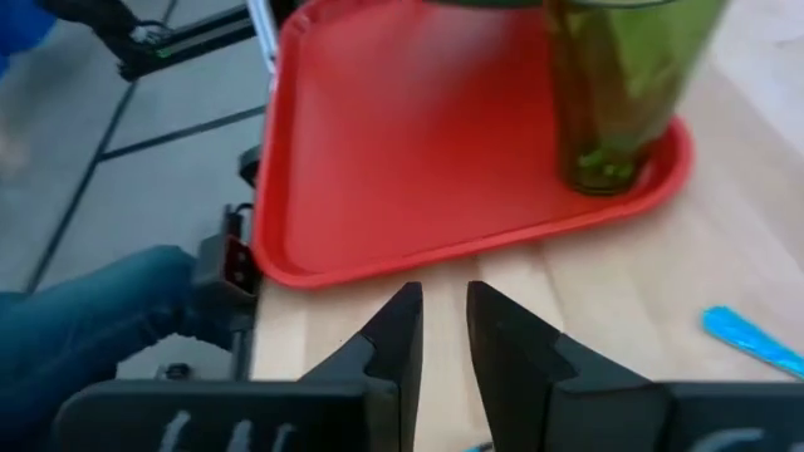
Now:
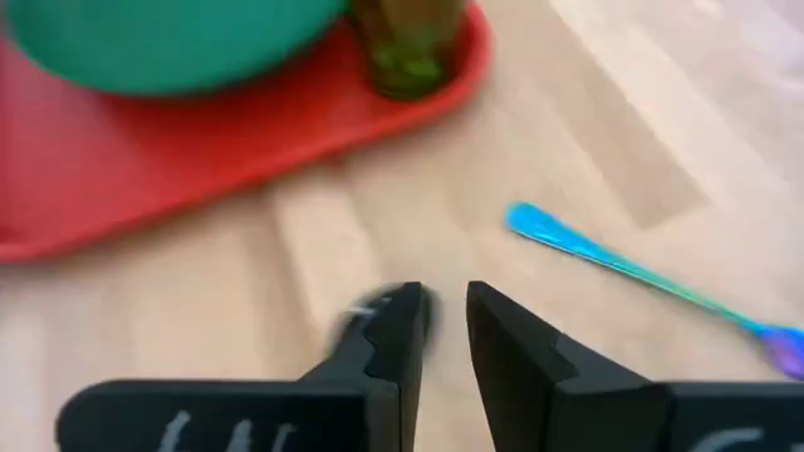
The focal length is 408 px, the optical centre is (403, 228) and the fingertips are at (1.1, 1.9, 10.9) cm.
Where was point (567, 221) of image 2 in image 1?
[776, 334]
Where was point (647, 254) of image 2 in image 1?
out of view
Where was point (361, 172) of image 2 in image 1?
[558, 257]
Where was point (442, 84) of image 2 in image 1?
[639, 187]
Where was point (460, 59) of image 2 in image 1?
[659, 168]
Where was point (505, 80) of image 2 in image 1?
[706, 190]
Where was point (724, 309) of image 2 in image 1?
out of view
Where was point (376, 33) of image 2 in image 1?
[580, 139]
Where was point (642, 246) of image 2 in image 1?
out of view
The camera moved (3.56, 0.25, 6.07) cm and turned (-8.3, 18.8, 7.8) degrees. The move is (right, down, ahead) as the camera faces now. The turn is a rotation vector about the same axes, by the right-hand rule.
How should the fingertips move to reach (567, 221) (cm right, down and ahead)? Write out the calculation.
In image 1: (776, 334)
Lens distortion: small, but the point shifts too little to triangulate reliably
Depth by eye ≈ 22.8 cm
Right of the camera = (x - centre x) · depth / focal length = (567 - 403) · 22.8 / 408 = 9.2 cm
Down from the camera = (y - centre y) · depth / focal length = (221 - 228) · 22.8 / 408 = -0.4 cm
From the fingertips = (right, down, depth) - fingertips = (9.2, -0.4, 22.8) - (1.1, 1.9, 10.9) = (8.1, -2.3, 11.9) cm
Between the fingers? no
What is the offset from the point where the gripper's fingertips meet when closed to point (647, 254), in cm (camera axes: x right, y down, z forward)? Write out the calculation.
In image 1: out of view, so can't triangulate
Depth by eye ≈ 21.9 cm
Right of the camera = (x - centre x) · depth / focal length = (647 - 403) · 21.9 / 408 = 13.1 cm
Down from the camera = (y - centre y) · depth / focal length = (254 - 228) · 21.9 / 408 = 1.4 cm
From the fingertips = (right, down, depth) - fingertips = (13.1, 1.4, 21.9) - (1.1, 1.9, 10.9) = (12.0, -0.5, 11.0) cm
Between the fingers? no
